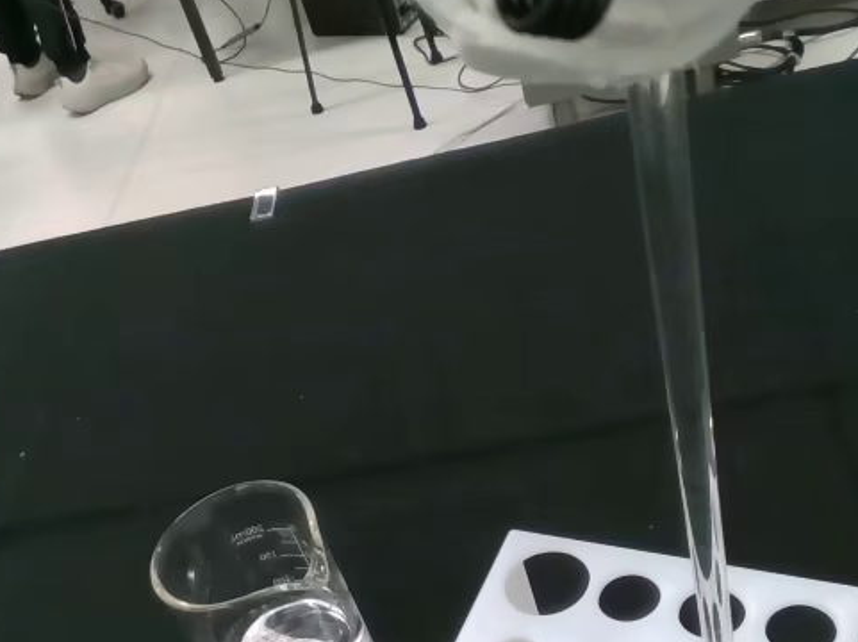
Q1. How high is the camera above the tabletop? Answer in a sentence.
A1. The lens's height over the tabletop is 387 millimetres.

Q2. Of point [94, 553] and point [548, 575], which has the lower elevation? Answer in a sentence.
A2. The one that's lower is point [94, 553].

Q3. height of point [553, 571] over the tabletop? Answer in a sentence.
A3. Relative to the tabletop, the height of point [553, 571] is 60 millimetres.

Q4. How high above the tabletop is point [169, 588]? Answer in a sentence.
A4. Point [169, 588] is 92 millimetres above the tabletop.

